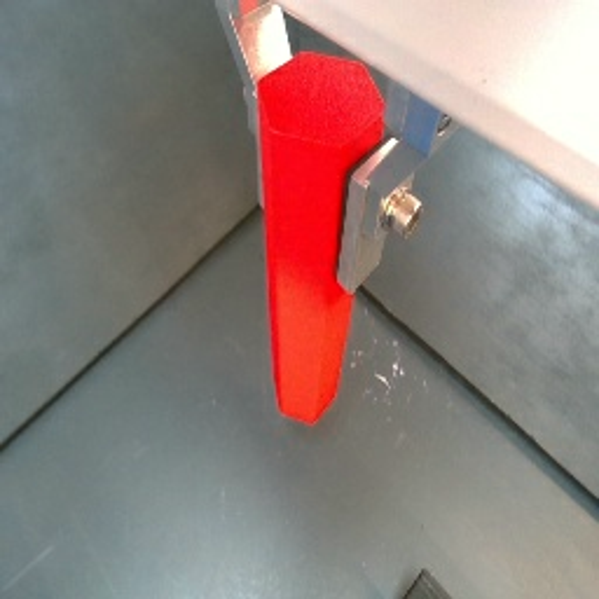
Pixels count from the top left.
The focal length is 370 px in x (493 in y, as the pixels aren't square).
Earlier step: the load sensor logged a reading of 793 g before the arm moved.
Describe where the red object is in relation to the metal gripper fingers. The red object is held between the metal gripper fingers.
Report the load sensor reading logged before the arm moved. 793 g
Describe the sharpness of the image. The image is slightly soft and low in resolution, but the main shapes are clear.
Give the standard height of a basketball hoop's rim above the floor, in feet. 10 feet
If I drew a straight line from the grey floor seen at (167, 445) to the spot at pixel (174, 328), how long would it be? About 3.0 in.
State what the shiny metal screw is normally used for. A screw is normally used to fasten parts together.
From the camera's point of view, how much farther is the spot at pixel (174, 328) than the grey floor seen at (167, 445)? The spot at pixel (174, 328) is 1.7 in farther back.
